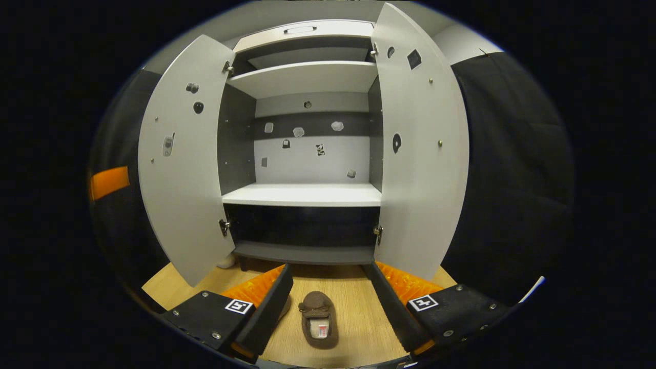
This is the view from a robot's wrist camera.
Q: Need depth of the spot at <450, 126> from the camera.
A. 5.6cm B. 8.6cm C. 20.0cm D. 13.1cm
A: D
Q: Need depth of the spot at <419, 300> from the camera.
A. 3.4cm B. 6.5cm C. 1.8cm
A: B
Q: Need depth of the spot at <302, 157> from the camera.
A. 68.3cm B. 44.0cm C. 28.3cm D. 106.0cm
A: A
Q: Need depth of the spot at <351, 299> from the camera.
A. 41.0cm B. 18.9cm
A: A
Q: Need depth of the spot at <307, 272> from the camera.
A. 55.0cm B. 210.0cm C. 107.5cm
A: A
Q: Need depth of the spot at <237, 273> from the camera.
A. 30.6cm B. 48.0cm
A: B
